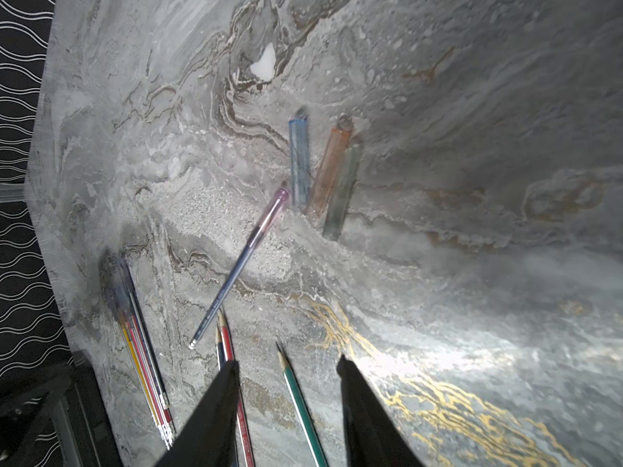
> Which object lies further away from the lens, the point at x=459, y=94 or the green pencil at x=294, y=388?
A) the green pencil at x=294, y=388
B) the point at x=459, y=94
A
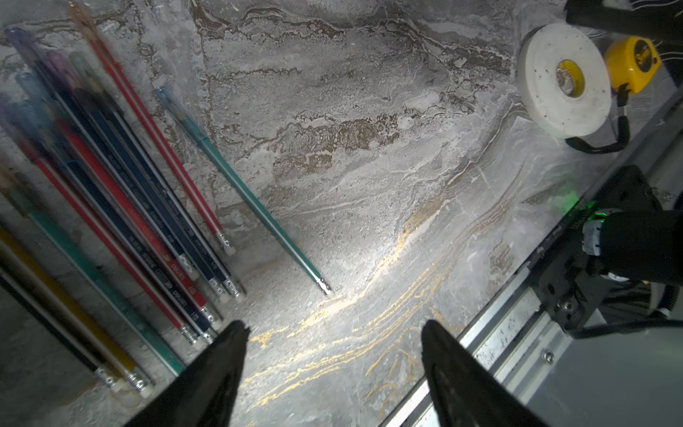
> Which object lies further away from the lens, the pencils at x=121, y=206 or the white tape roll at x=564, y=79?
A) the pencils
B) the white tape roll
B
